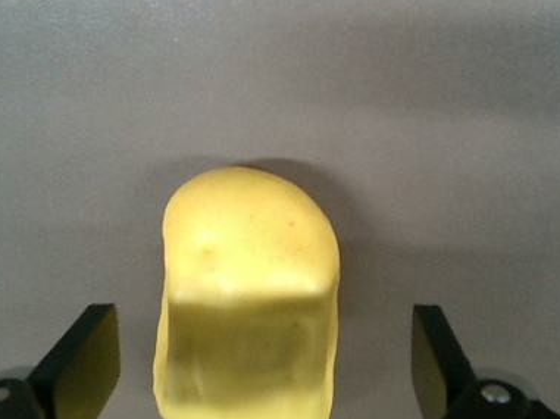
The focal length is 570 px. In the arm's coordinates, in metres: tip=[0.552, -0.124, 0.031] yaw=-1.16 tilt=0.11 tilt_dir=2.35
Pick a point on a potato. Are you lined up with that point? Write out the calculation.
Potato: pixel (249, 321)
Where the gripper would land: (265, 348)
Gap right in the image ≈ -0.002 m
Gap up in the image ≈ 0.015 m
Image right, in the arm's axes = (cos(yaw), sin(yaw)) = (cos(-1.16), sin(-1.16)) = (0.399, -0.917)
Image up, in the arm's axes = (-sin(yaw), cos(yaw)) = (0.917, 0.399)
Move = gap right × image right + gap up × image up = -0.002 × (0.399, -0.917) + 0.015 × (0.917, 0.399) = (0.013, 0.008) m
Target = tip + move = (0.552, -0.124) + (0.013, 0.008) = (0.565, -0.116) m
Distance to move = √(0.013² + 0.008²) = 0.015 m
Lined up (within 0.02 m)? 0.015 < 0.02, so yes
